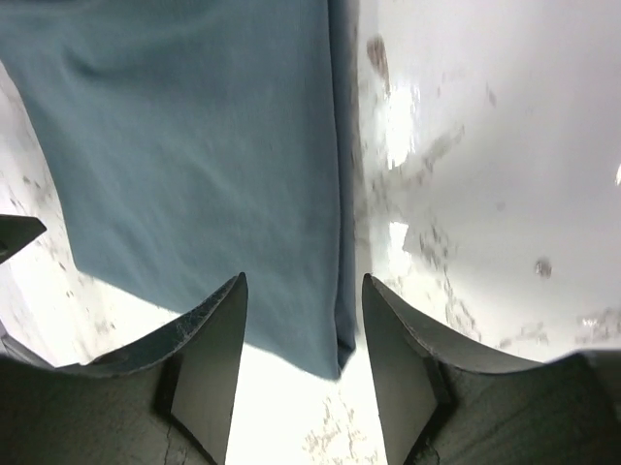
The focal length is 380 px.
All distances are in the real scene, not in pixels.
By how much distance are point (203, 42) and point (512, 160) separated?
5.28 inches

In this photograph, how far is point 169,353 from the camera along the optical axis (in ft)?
0.254

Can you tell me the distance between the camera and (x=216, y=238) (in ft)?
0.690

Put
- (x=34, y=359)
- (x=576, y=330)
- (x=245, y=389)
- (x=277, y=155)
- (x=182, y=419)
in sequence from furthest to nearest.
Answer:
(x=34, y=359)
(x=245, y=389)
(x=277, y=155)
(x=576, y=330)
(x=182, y=419)

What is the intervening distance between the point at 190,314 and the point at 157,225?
0.472 feet

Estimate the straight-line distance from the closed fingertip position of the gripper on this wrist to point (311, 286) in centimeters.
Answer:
3.7

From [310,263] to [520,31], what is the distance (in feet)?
0.392

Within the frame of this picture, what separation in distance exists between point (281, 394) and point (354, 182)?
0.166m

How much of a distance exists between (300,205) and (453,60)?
0.083m

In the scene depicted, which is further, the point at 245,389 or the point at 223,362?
the point at 245,389

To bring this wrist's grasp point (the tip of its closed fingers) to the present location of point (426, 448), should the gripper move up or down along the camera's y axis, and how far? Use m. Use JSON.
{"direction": "down", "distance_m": 0.020}

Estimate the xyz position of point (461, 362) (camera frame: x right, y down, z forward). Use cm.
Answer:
(2.8, 2.4, 6.9)

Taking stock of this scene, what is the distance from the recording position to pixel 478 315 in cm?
15.4

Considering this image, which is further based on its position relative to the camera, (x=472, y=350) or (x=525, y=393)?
(x=472, y=350)

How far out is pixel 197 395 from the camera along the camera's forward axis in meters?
0.082

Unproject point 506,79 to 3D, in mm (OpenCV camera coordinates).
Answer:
(62, -48, 117)

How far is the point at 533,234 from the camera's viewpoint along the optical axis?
0.130 meters

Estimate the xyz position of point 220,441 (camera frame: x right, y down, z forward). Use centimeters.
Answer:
(-2.4, 5.7, 10.3)

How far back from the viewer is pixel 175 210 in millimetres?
219

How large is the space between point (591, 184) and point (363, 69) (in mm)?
84

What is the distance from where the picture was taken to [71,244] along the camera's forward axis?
0.954ft

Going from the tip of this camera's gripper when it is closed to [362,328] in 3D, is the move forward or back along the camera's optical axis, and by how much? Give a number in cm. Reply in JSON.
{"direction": "forward", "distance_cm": 4.3}

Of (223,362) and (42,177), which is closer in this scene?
(223,362)

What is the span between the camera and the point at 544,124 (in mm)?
116

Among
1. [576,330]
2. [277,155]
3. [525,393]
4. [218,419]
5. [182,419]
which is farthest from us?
[277,155]

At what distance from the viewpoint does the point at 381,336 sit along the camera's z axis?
0.111 m

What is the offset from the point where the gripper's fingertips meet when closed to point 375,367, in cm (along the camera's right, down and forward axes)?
(2.4, 2.3, -2.7)
